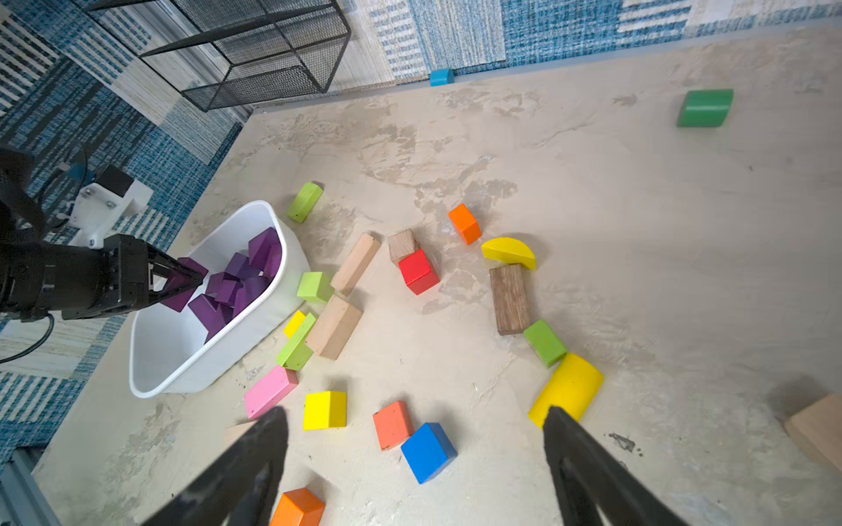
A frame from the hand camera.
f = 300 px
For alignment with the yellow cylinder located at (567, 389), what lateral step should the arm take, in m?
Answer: For the yellow cylinder located at (567, 389): 0.110 metres to the right.
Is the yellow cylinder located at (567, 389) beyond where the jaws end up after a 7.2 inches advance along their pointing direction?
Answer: No.
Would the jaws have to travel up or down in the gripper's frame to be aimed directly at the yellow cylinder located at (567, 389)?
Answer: In the gripper frame, pointing straight at the yellow cylinder located at (567, 389) requires the gripper to move down.
